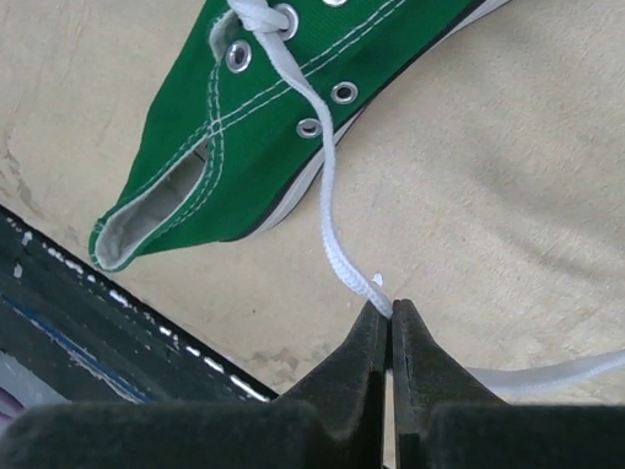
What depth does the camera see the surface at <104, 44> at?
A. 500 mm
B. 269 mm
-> B. 269 mm
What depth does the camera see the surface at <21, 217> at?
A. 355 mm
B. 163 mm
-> A. 355 mm
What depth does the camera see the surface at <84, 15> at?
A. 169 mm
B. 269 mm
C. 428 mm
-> B. 269 mm
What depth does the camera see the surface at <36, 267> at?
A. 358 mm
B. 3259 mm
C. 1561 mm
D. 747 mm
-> A. 358 mm
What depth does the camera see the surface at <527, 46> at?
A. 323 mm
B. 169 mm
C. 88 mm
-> B. 169 mm
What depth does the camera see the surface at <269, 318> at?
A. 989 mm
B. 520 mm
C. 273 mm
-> C. 273 mm
